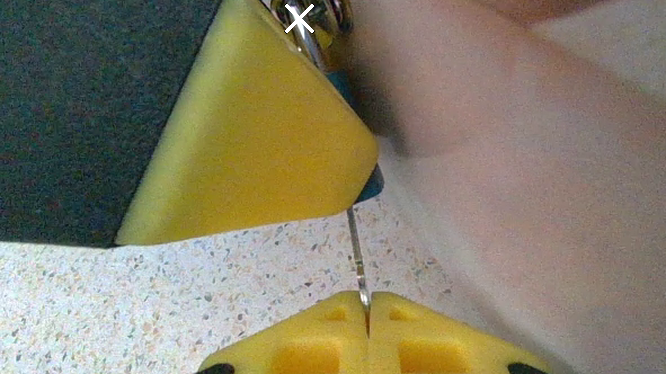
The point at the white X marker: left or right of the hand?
Left.
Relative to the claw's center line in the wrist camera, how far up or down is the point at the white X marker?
57 millimeters up.
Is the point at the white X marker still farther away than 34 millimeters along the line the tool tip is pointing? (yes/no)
No.
